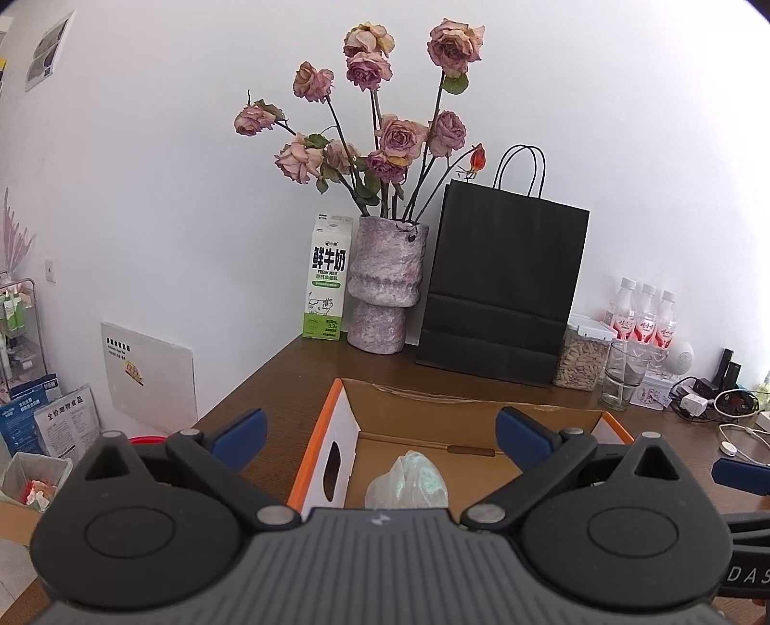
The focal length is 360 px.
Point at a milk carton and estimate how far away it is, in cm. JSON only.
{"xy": [326, 278], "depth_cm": 65.3}
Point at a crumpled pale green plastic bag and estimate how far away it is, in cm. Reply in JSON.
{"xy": [409, 483], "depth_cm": 26.0}
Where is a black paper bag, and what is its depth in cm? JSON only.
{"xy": [500, 288], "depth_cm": 59.2}
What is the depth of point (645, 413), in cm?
53.9
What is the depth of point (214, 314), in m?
0.831
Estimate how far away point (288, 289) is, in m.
0.778
